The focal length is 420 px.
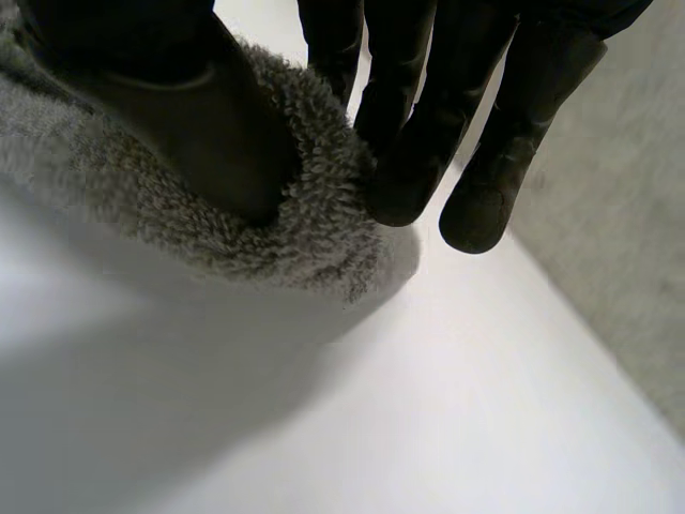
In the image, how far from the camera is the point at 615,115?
1.746ft

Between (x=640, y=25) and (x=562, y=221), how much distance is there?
250mm

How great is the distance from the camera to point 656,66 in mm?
503

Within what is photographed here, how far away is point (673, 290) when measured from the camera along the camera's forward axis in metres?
0.525

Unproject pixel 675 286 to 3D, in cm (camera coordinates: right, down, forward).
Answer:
(42.3, 4.1, 52.3)

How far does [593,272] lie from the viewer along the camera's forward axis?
0.571 metres

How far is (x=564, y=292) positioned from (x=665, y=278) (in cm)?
11.7

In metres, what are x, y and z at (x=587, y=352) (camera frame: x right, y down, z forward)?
(0.295, 0.118, 0.496)

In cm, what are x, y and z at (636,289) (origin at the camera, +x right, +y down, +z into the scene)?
(39.0, 4.7, 54.7)

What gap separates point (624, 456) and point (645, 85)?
43.0 cm

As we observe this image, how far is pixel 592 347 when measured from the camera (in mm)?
533

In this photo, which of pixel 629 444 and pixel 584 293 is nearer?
pixel 629 444

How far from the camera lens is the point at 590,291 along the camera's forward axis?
57.6 centimetres

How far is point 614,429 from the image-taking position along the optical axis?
0.393 meters

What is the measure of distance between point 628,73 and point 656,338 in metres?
0.340

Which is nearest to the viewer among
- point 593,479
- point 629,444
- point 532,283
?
point 593,479

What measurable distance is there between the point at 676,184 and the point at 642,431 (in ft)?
0.965

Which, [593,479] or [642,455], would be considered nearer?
[593,479]

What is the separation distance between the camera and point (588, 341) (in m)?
0.539

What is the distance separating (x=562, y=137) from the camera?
569 millimetres

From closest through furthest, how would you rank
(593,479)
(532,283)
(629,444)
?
(593,479)
(629,444)
(532,283)

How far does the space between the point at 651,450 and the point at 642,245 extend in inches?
9.73
